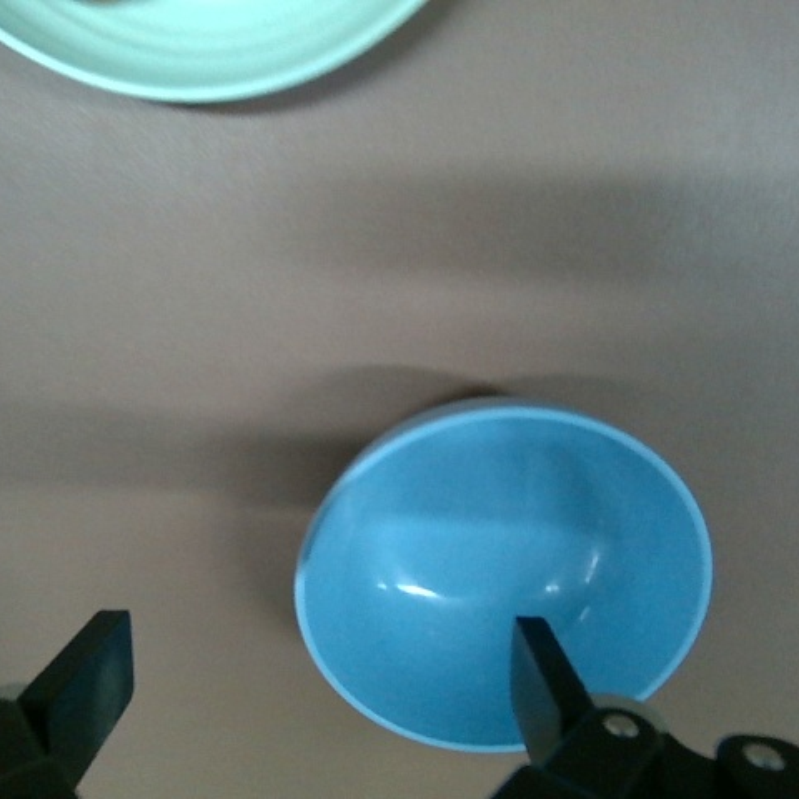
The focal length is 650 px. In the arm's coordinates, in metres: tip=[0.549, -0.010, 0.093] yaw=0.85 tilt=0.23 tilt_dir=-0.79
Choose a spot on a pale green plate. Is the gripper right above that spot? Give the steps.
Pale green plate: pixel (190, 42)
Going straight down, the gripper lands at: (336, 525)
Error right in the picture ≈ -0.042 m
Error up in the picture ≈ 0.156 m
Picture right, in the arm's axes = (cos(yaw), sin(yaw)) = (cos(0.85), sin(0.85)) = (0.660, 0.751)
Picture up, in the arm's axes = (-sin(yaw), cos(yaw)) = (-0.751, 0.660)
Move = error right × picture right + error up × picture up = -0.042 × (0.660, 0.751) + 0.156 × (-0.751, 0.660) = (-0.145, 0.071) m
Target = tip + move = (0.549, -0.010) + (-0.145, 0.071) = (0.404, 0.061) m
Distance to move = √((-0.145)² + 0.071²) = 0.161 m
Lined up (within 0.02 m)? 0.161 ≥ 0.02, so no
